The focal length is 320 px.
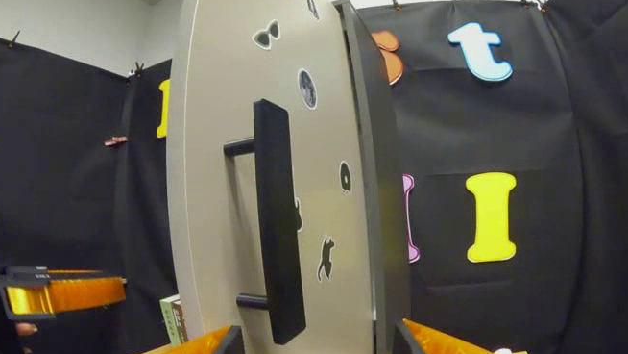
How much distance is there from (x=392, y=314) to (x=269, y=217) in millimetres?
422

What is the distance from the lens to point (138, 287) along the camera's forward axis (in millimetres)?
1189

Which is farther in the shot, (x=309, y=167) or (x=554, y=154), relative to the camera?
(x=554, y=154)

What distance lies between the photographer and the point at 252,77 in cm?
20.6

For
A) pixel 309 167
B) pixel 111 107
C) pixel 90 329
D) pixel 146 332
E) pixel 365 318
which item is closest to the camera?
pixel 309 167

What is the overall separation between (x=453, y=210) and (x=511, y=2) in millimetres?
991

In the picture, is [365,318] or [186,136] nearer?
[186,136]

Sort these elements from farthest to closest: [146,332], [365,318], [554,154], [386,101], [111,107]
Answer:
1. [111,107]
2. [146,332]
3. [554,154]
4. [386,101]
5. [365,318]

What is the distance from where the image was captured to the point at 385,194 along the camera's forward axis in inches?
19.55

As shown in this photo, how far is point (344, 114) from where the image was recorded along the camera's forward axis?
1.352ft

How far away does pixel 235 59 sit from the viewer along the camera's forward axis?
0.624 ft

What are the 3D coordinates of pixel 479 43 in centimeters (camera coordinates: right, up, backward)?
(59.0, 54.5, -89.0)

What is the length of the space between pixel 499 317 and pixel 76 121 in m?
2.00

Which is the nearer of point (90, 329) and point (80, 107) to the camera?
point (90, 329)

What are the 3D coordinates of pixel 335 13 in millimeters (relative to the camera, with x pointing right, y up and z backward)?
(39, 334, -483)

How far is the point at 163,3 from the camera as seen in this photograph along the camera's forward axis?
179.3 cm

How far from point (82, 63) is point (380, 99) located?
63.76 inches

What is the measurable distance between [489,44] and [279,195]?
111.3cm

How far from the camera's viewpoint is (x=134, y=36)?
5.687 ft

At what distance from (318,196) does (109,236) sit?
4.386 feet

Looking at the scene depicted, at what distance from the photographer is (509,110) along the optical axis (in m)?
0.85

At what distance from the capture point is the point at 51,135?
1047 mm

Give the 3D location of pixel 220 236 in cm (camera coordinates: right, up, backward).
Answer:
(-5.0, -3.6, -15.7)
